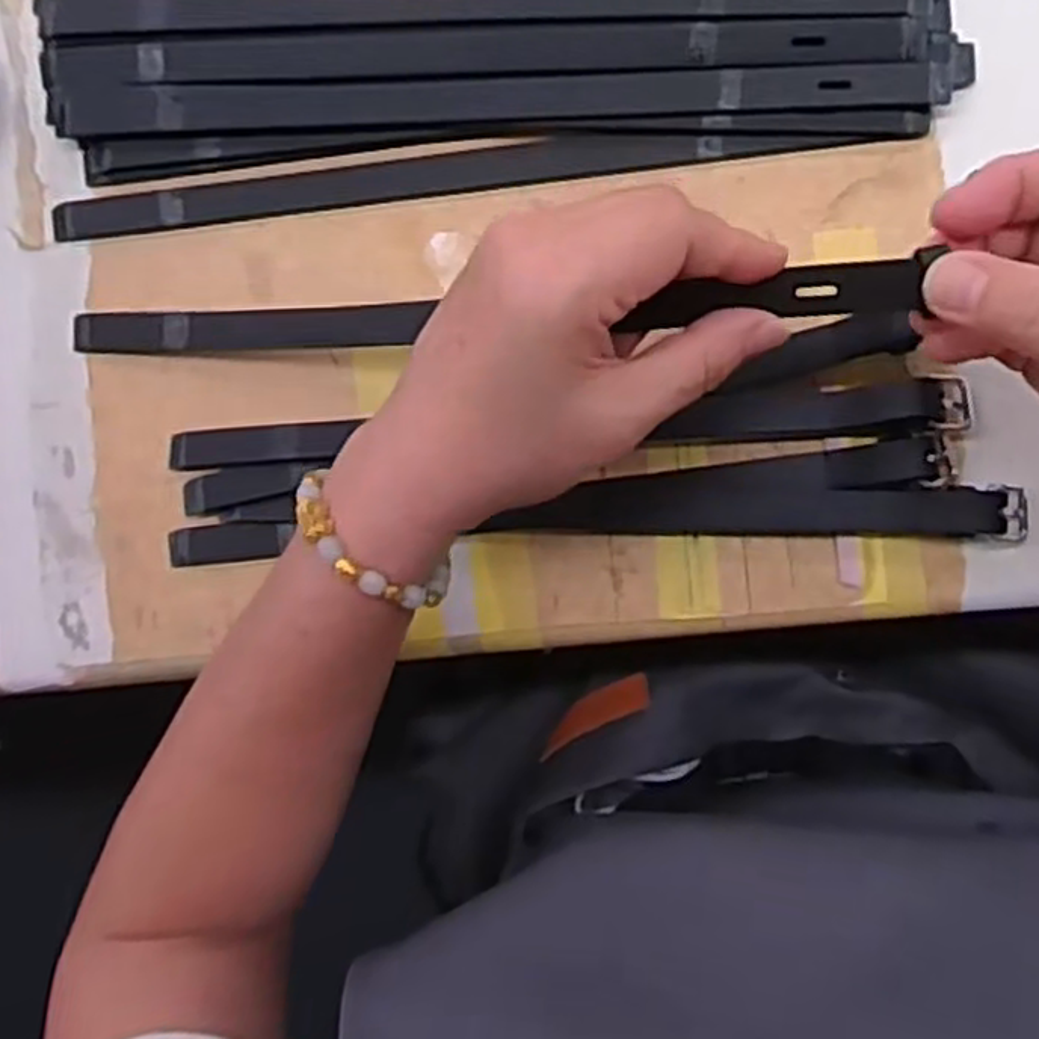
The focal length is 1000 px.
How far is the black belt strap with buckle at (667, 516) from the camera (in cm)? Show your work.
Edges: (170, 537), (1026, 516)
Actual size ≈ 33.7 cm
Size in the image = √((1026 − 170)² + (537 − 516)²) = 856 px
Depth = focal length × actual size / size in the image = 1000 × 33.7 / 856 = 39.4 cm
